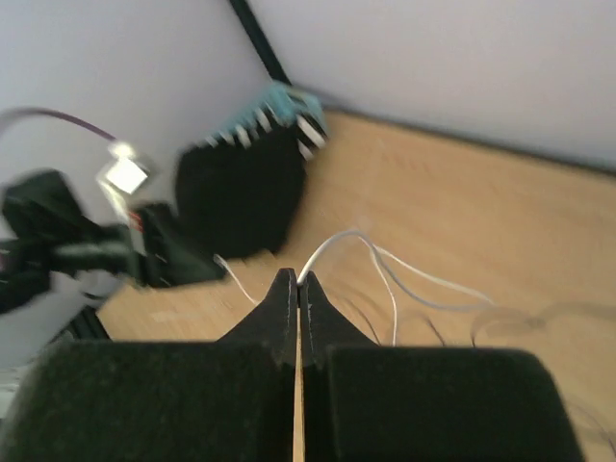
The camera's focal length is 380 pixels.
How do the spot at pixel (52, 296) and the spot at pixel (151, 271) compare, which is closer to the camera?
spot at pixel (151, 271)
Say the depth of the spot at pixel (491, 78). (in mm) Number only.
583
What depth would a depth sensor at the camera report for the spot at pixel (397, 76)? (in mm) Number only.
718
How far does the spot at pixel (327, 320) lie from the point of view of this shot? (in mm) Number only.
92
